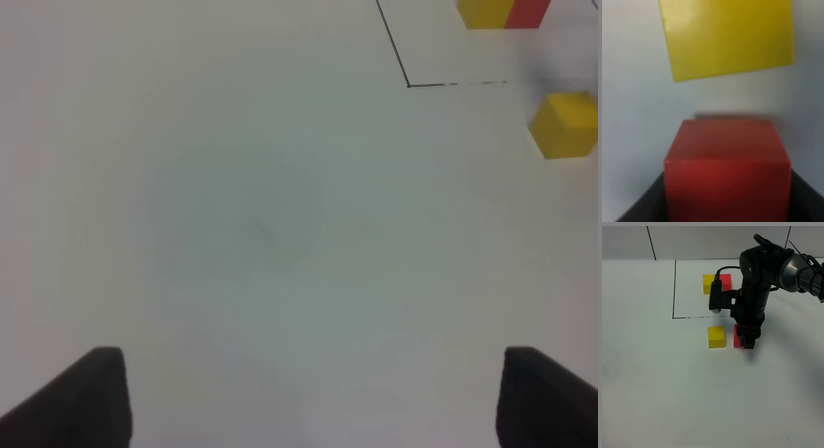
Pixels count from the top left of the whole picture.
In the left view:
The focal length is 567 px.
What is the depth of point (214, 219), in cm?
44.2
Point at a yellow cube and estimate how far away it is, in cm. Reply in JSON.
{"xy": [564, 124], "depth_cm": 46.2}
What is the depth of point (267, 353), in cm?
38.1
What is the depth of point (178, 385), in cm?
36.7
